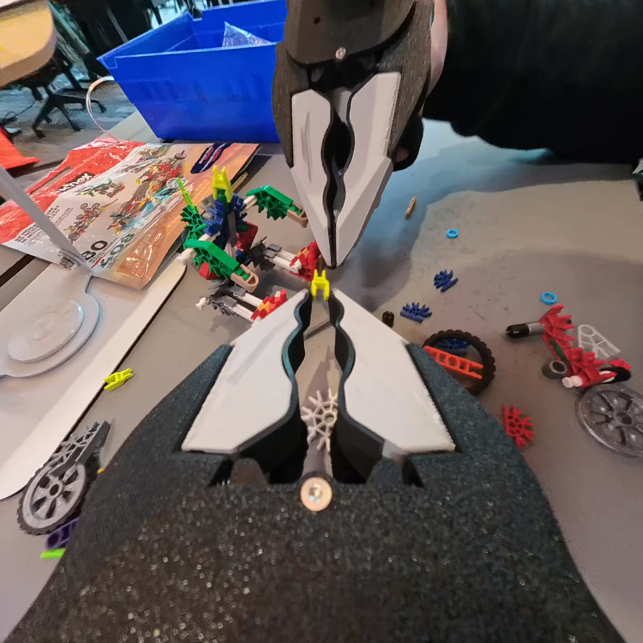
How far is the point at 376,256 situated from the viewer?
24.4 cm

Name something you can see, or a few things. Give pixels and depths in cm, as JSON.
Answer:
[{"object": "yellow connector", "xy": [319, 284], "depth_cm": 14.7}, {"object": "matt grey table", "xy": [521, 243], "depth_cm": 22.8}]

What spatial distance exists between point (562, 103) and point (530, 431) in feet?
0.853

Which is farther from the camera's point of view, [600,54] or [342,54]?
[600,54]

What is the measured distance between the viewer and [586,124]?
0.230 m

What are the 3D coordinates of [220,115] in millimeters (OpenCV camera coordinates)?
(-139, -284, 371)

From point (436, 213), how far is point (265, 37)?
0.442 m

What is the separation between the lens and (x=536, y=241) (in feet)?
0.744

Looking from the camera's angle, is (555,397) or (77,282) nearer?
(555,397)

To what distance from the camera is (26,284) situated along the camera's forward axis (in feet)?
0.957

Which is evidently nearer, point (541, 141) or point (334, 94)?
point (334, 94)

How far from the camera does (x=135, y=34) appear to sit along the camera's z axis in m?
1.755

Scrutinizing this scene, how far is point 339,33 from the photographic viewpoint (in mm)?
144

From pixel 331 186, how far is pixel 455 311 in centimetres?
12.7

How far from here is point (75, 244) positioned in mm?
309

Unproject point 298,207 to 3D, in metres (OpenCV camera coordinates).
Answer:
(-0.016, -0.079, 0.187)

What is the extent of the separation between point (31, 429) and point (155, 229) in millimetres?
196

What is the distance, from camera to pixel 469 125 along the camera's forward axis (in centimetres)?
24.0
